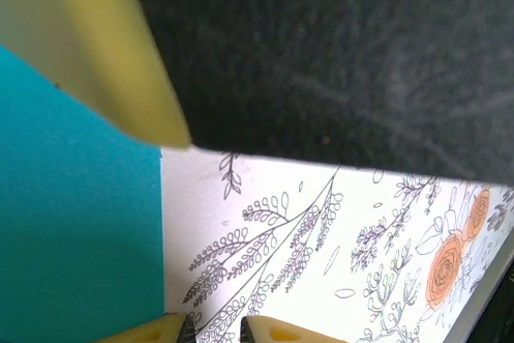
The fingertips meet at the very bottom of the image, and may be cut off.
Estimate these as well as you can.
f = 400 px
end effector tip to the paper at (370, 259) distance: 8 cm
